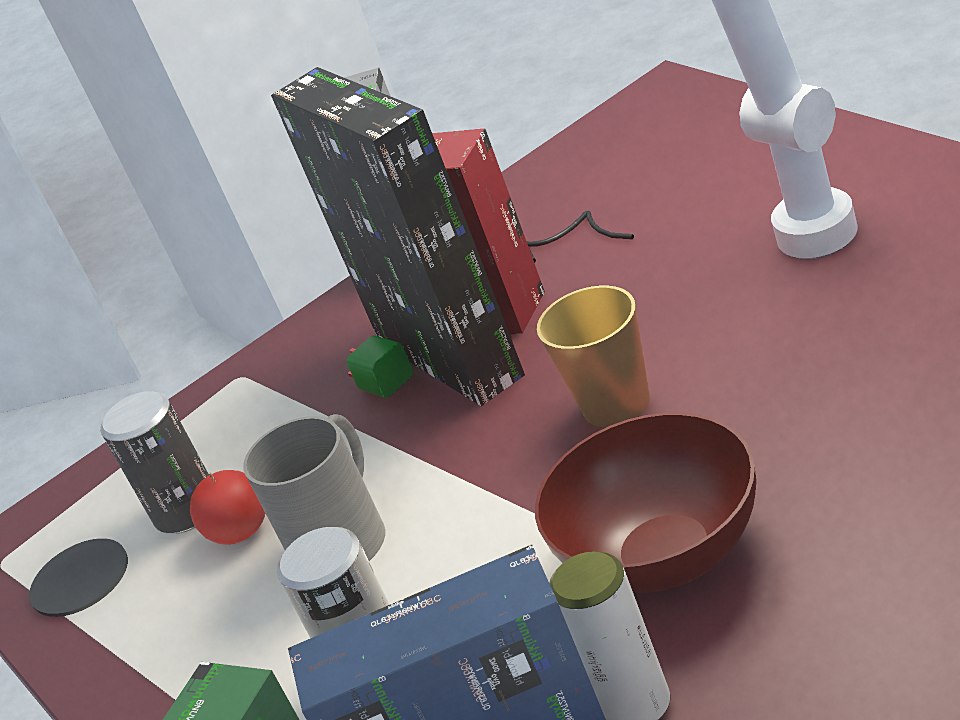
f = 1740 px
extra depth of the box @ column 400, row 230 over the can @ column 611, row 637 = 0.33 m
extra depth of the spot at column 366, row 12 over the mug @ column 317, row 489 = 2.70 m
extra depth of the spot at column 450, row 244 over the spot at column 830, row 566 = 0.22 m
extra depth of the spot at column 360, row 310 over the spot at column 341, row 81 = 0.25 m
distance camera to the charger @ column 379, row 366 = 1.64 m
